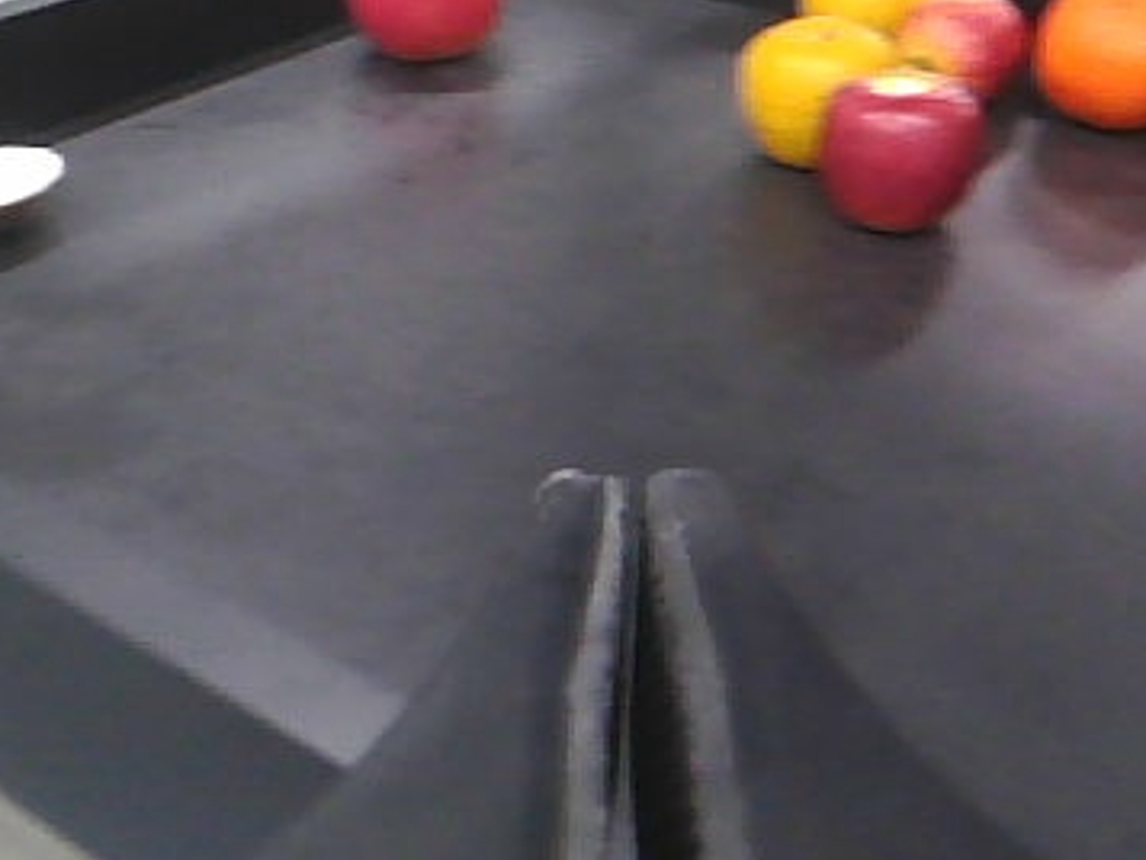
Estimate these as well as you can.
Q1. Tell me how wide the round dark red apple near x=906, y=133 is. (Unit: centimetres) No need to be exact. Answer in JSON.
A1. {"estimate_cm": 8}

